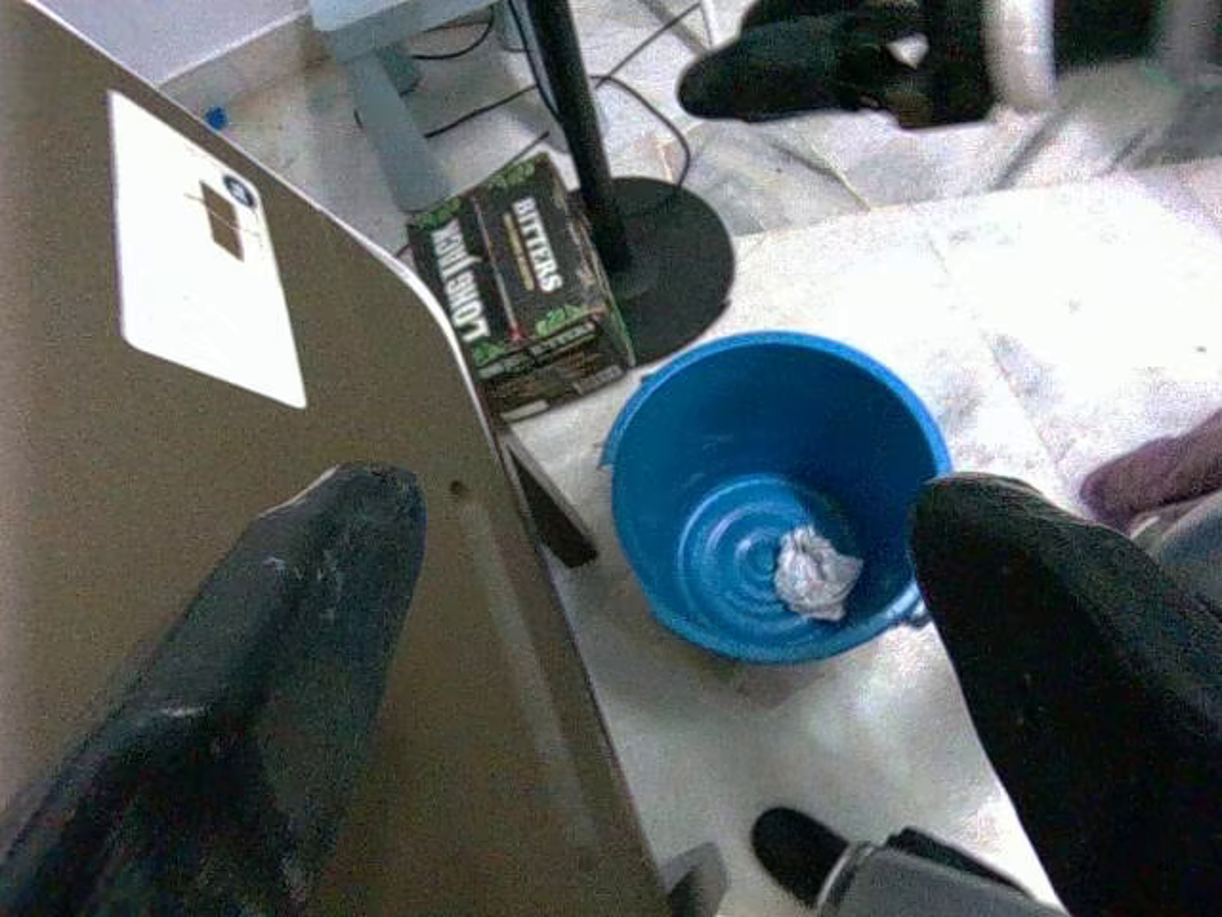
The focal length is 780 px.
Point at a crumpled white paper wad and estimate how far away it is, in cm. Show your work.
Position in the image: (820, 570)
Endpoints: (799, 613), (826, 537)
Span in pixels = sqrt((826 - 799)**2 + (613 - 537)**2) = 81 px
Physical span ~ 8.2 cm
Distance from the camera = focal length * physical span / span in pixels = 780 * 8.2 / 81 = 79.0 cm
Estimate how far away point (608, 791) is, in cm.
25.6
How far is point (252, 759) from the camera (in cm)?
5.9
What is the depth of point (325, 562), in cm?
7.0
